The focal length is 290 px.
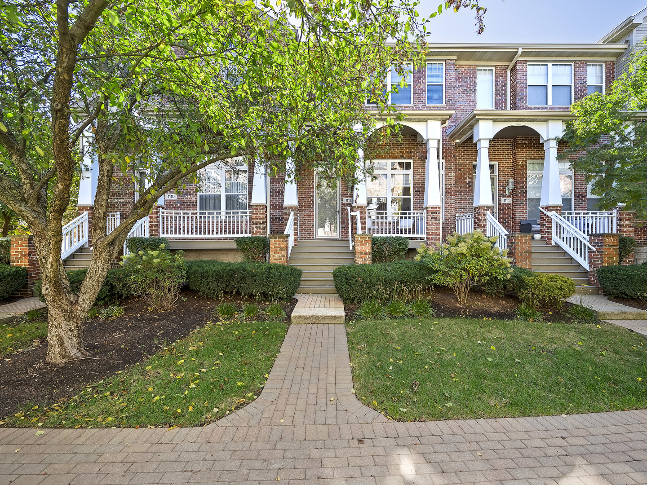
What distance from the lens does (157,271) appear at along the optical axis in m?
6.04

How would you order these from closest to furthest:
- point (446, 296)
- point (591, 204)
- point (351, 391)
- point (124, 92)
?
1. point (351, 391)
2. point (124, 92)
3. point (446, 296)
4. point (591, 204)

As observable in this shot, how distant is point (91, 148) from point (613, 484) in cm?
972

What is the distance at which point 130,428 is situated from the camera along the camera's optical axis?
8.81 ft

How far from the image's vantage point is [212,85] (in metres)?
4.63

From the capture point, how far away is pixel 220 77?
17.0 feet

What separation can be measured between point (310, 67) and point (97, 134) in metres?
3.23

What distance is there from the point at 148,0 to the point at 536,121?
421 inches

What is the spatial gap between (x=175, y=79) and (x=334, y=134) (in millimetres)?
2499

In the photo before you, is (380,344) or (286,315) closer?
(380,344)

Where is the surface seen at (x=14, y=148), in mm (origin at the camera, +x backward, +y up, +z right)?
(-3675, 1114, -3661)

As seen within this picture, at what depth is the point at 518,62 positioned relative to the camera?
10.7 m

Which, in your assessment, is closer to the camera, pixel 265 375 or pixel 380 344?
pixel 265 375

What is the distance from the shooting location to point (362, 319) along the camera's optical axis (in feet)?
18.1

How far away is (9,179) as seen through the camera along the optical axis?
12.0 feet

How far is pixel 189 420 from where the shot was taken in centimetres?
274

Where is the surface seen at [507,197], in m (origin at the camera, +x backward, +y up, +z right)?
(-10.73, 1.70, 7.01)

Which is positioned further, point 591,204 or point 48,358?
point 591,204

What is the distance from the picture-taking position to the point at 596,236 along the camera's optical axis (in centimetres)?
777

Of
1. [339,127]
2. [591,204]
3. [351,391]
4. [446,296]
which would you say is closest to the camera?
[351,391]

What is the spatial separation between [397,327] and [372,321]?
0.53 metres

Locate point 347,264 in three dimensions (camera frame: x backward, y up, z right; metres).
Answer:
(-7.72, -0.59, 0.65)

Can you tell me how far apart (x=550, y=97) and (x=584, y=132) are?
4.20 metres
